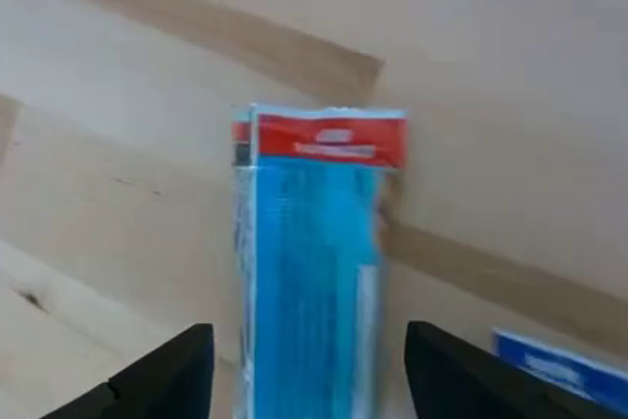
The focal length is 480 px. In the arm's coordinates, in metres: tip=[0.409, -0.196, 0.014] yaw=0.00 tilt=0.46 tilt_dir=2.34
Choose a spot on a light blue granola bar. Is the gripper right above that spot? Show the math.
Light blue granola bar: at (302, 288)
Spot straight below the gripper: (313, 346)
Gap right in the picture ≈ -0.002 m
Gap up in the picture ≈ 0.013 m
Picture right, in the arm's axes = (cos(yaw), sin(yaw)) = (cos(0.00), sin(0.00)) = (1.000, 0.000)
Picture up, in the arm's axes = (-sin(yaw), cos(yaw)) = (0.000, 1.000)
Move = gap right × picture right + gap up × picture up = -0.002 × (1.000, 0.000) + 0.013 × (0.000, 1.000) = (-0.002, 0.013) m
Goal = tip + move = (0.409, -0.196) + (-0.002, 0.013) = (0.407, -0.183) m
Distance to move = √((-0.002)² + 0.013²) = 0.013 m
Lined up (within 0.02 m)? 0.013 < 0.02, so yes
